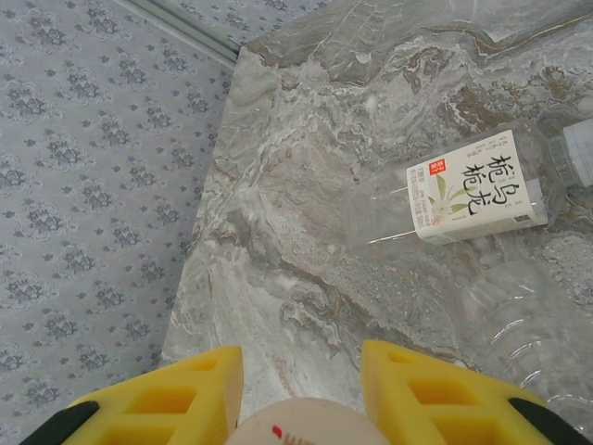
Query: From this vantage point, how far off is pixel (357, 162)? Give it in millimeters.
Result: The camera is 408 mm from pixel (357, 162).
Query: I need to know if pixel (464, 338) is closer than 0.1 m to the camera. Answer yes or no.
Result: no
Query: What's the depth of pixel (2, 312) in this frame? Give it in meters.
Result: About 0.56 m.
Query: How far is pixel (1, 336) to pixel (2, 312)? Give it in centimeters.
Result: It's about 4 cm.
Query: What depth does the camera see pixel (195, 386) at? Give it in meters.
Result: Pixel (195, 386) sits about 0.07 m away.
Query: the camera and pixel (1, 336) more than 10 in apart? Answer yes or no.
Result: yes
